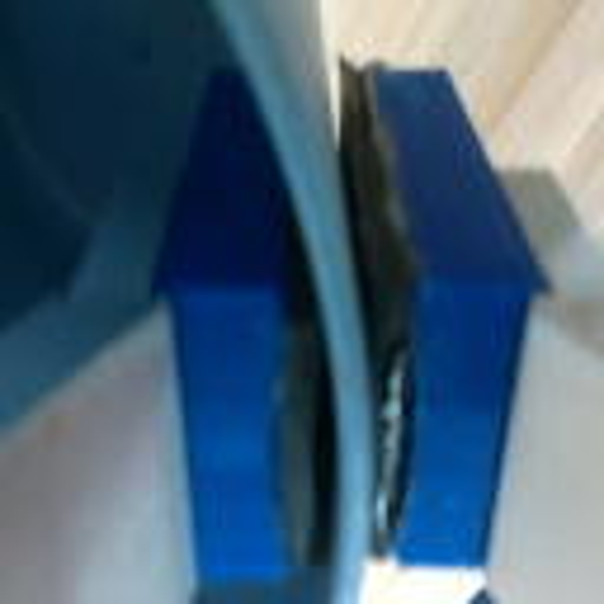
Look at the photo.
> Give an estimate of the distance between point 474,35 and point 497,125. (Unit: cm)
roughly 6.5 centimeters
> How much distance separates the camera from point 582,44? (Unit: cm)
45.3 centimeters from the camera.
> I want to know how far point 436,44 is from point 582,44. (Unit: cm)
That's roughly 11.8 centimeters.
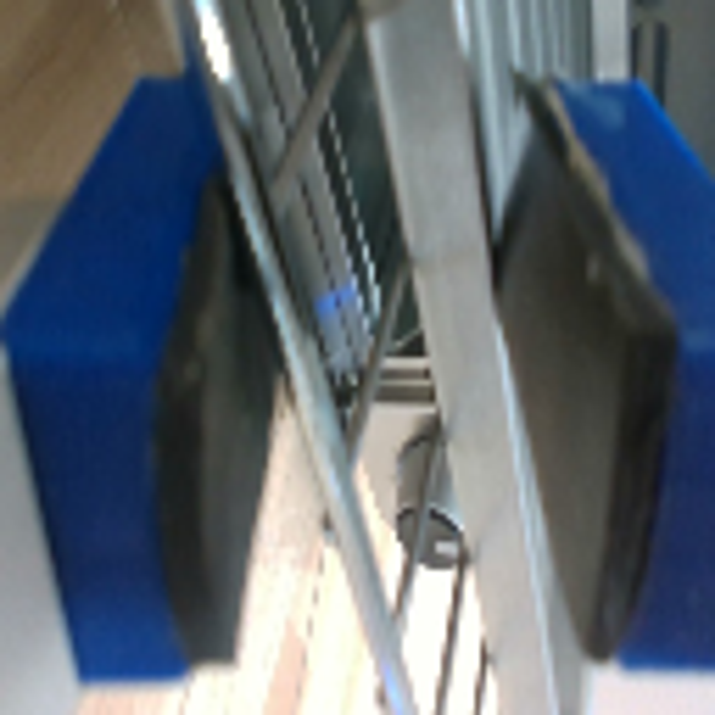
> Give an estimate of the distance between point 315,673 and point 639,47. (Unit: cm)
roughly 24.9 centimeters
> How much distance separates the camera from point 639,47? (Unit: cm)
31.2 centimeters from the camera.
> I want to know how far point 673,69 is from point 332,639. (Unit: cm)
That's roughly 23.8 centimeters.
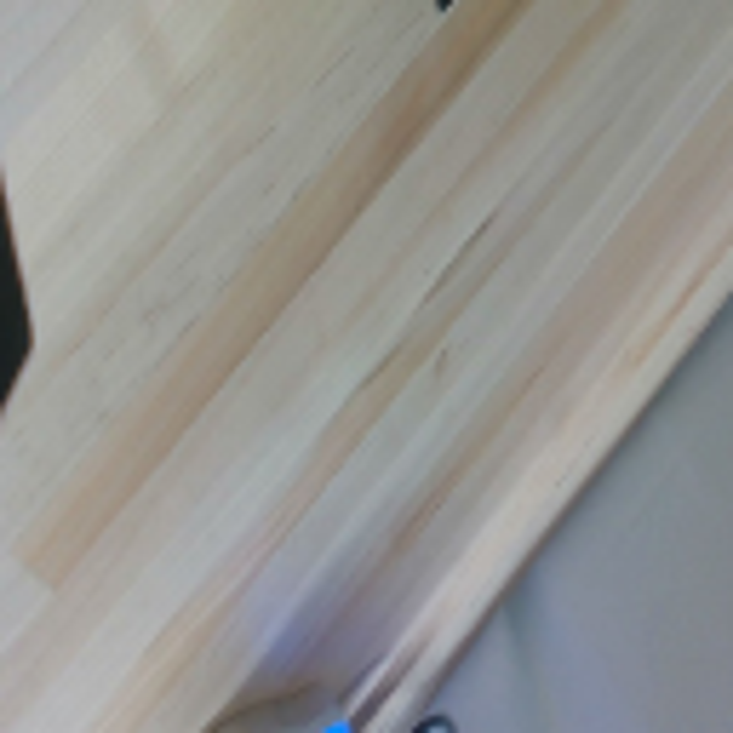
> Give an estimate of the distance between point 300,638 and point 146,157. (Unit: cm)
roughly 29.0 centimeters
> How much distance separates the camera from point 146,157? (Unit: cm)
30.7 centimeters from the camera.
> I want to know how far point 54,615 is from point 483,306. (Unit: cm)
That's roughly 29.1 centimeters.
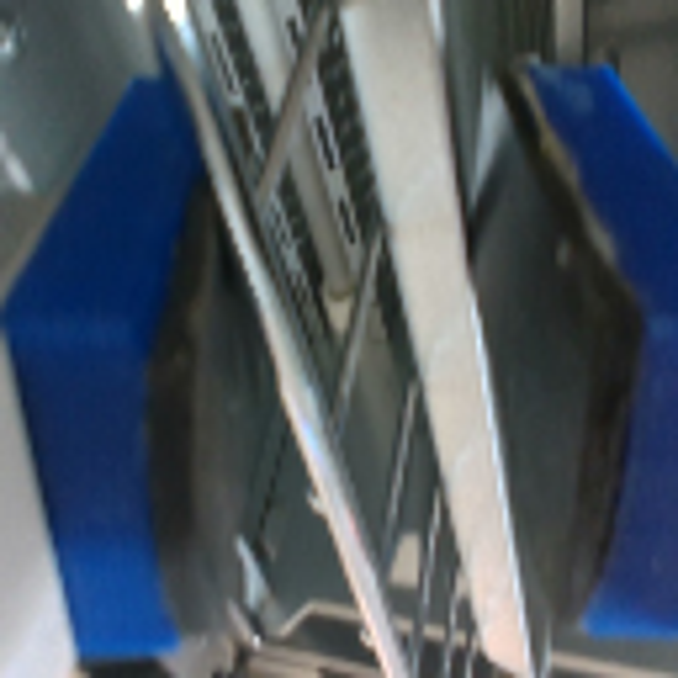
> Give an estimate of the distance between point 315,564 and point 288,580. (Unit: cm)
roughly 0.9 centimeters
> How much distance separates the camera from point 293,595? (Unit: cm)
20.4 centimeters from the camera.
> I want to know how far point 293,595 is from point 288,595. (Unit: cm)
That's roughly 0.2 centimeters.
